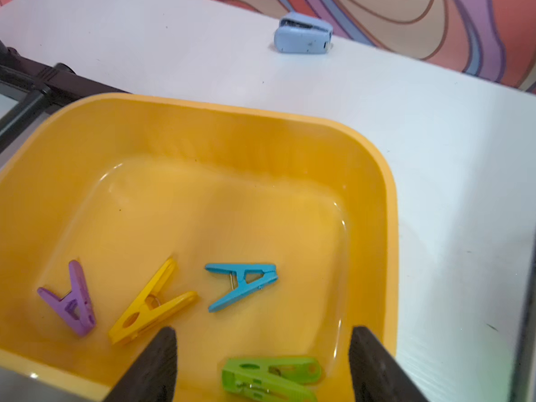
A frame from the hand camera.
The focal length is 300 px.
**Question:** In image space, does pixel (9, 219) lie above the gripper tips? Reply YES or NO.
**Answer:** YES

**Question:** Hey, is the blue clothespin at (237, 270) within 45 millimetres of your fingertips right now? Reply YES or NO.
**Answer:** NO

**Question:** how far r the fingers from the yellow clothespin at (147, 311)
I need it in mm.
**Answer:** 125

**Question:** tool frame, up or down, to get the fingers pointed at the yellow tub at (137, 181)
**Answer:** down

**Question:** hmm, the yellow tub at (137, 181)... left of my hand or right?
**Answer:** left

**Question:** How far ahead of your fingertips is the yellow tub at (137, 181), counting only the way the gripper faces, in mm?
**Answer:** 168

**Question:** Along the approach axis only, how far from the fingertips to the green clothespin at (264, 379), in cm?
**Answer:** 3.8

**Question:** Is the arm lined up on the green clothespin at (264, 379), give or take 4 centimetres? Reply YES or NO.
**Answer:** NO

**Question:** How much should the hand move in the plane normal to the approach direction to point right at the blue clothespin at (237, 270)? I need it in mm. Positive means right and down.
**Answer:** (-16, 58)

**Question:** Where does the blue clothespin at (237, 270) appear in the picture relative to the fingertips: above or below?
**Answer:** above

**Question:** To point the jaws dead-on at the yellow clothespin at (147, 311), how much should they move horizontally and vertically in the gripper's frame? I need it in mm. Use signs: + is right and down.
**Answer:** (-73, 71)

